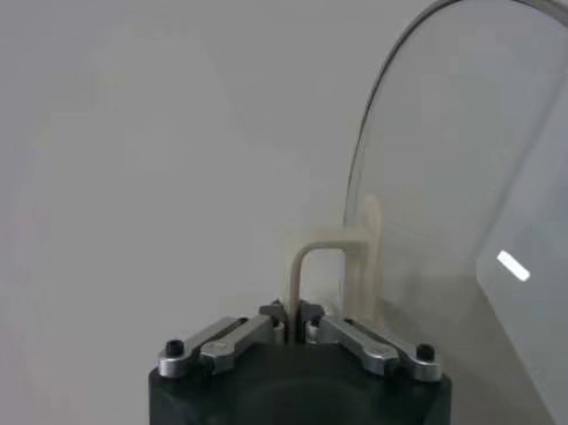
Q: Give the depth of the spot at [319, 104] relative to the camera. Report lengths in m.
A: 0.519
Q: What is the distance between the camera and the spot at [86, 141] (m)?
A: 0.571
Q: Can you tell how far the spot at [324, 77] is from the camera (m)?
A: 0.499
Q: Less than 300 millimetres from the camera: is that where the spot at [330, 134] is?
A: Nope
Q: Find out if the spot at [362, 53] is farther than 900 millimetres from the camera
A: Nope
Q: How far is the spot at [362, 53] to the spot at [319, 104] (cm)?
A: 8.3
